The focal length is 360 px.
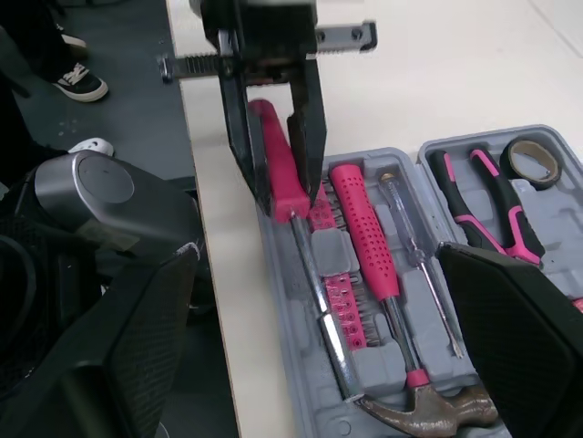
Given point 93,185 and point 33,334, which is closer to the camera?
point 33,334

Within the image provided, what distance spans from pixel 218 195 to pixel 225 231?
1.26 inches

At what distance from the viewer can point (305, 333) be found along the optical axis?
217 millimetres

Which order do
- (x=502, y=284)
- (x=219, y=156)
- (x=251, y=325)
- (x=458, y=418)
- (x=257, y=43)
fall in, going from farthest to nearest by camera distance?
(x=219, y=156) > (x=251, y=325) > (x=458, y=418) > (x=257, y=43) > (x=502, y=284)

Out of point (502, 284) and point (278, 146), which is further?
point (278, 146)

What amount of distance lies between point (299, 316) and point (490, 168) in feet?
0.59

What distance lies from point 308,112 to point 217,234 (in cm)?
12.5

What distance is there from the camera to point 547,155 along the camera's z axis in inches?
10.88

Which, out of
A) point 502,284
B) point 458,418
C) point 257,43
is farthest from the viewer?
point 458,418

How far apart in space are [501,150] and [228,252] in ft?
0.74

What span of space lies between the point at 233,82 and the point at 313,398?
0.17 meters

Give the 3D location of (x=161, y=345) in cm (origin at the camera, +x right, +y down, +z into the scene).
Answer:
(-2.8, 2.7, 7.6)

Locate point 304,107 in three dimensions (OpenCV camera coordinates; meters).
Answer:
(0.006, -0.056, 0.176)

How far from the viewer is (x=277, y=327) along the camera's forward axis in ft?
0.71

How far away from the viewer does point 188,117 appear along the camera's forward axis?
31.4cm

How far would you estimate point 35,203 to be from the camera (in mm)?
311

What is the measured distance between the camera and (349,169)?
10.31 inches

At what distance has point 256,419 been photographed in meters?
0.20

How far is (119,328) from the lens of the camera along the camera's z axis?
60 mm

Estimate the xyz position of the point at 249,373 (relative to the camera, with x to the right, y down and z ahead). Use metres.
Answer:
(-0.026, 0.093, 0.216)

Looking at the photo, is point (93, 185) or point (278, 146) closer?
point (278, 146)

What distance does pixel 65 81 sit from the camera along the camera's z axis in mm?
1150

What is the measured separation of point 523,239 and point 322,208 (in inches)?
5.43
